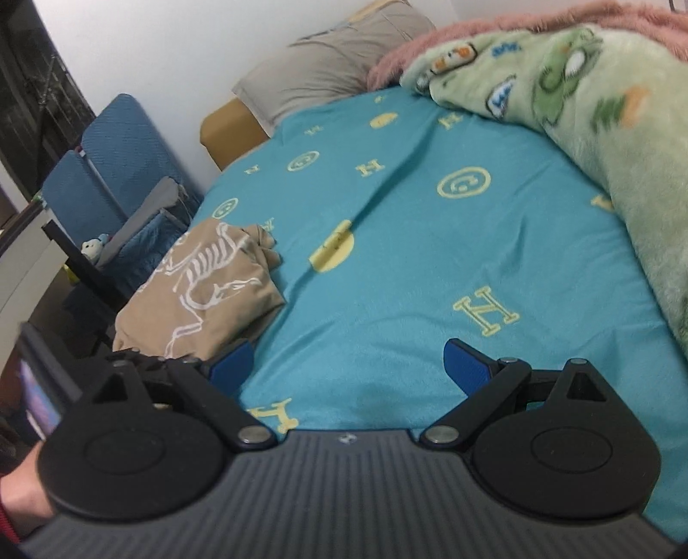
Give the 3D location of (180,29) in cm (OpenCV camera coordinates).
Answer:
(-63.5, -88.3, 81.3)

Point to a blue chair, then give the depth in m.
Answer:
(116, 172), 1.065 m

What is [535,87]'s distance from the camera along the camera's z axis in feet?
1.025

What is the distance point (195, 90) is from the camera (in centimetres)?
98.2

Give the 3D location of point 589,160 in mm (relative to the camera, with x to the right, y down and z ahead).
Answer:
(230, -103, 232)

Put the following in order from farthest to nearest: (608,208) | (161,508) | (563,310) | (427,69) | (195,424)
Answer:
(427,69) → (608,208) → (563,310) → (195,424) → (161,508)

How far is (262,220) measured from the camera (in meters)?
0.523

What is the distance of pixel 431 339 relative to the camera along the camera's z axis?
241mm

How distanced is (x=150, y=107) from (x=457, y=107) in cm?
116.9

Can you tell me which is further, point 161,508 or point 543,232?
point 543,232

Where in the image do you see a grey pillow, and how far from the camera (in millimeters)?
(336, 60), 817 millimeters

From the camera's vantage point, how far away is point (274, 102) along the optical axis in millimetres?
866

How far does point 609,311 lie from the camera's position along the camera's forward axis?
0.602 ft

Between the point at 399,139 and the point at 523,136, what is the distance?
222mm

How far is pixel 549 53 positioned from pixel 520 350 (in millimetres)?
384

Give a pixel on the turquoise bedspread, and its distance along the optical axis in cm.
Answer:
[409, 258], 32.2 cm

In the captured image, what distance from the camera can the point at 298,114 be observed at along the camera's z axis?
0.816 m

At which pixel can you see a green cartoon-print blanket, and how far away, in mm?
(602, 129), 190 mm

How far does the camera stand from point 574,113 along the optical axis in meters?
0.238

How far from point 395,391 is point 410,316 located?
7.0 centimetres

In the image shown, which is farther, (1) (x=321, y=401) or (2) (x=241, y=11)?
(2) (x=241, y=11)

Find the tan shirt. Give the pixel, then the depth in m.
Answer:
[202, 293], 0.307 m
